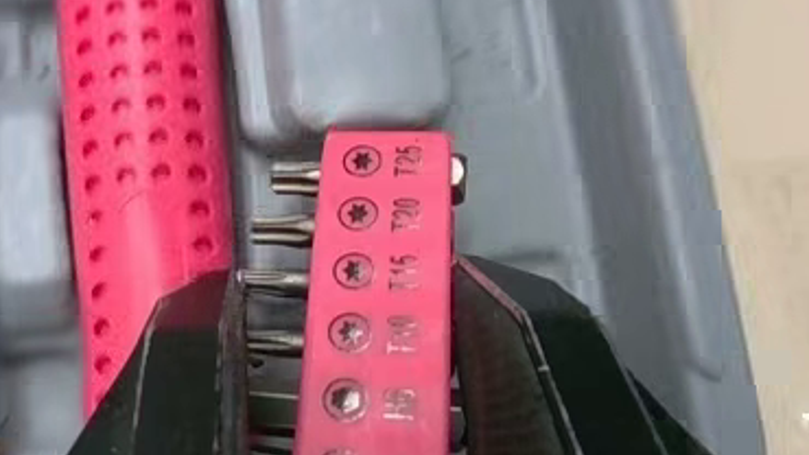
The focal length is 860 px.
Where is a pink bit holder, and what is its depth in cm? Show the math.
Location: (374, 346)
Opposite edges: (307, 329), (451, 339)
Apparent span = sqrt((451 - 307)**2 + (339 - 329)**2) = 144 px
Real span ~ 1.6 cm
Distance = focal length * real span / apparent span = 860 * 1.6 / 144 = 9.6 cm
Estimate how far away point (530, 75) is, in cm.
12.5
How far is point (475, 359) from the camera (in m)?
0.089
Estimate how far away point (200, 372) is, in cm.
7.4
